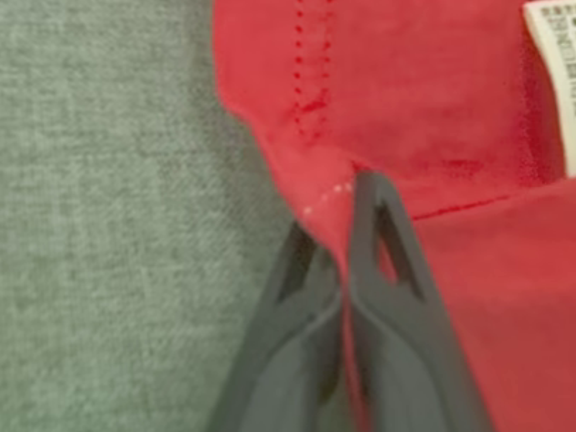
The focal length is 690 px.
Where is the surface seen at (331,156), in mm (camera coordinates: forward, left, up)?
(107, -7, 9)

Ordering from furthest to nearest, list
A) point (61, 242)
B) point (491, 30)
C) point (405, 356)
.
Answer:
point (491, 30)
point (61, 242)
point (405, 356)

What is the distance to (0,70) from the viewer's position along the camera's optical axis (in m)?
0.103

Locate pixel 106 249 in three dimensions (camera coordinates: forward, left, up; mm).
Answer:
(97, 25, -5)

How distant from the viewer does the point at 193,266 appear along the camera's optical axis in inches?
3.90

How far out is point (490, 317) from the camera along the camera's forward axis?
10.5 cm

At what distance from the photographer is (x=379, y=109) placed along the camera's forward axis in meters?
0.111

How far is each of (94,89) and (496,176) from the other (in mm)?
68

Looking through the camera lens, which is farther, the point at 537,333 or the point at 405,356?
the point at 537,333

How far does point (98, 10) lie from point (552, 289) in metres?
0.087

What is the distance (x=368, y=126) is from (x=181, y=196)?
32 millimetres

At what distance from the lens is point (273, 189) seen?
10.9cm

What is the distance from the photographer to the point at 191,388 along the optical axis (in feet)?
0.304

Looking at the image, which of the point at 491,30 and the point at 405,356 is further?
the point at 491,30

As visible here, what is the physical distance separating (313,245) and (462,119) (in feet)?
0.130

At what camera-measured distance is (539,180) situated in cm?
11.9

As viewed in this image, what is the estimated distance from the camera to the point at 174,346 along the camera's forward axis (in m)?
0.094

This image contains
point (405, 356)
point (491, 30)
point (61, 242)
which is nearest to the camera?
point (405, 356)

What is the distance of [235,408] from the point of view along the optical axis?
0.069 m

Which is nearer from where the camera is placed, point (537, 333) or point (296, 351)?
point (296, 351)

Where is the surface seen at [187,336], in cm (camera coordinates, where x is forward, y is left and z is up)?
(9.5, 1.3, -1.6)
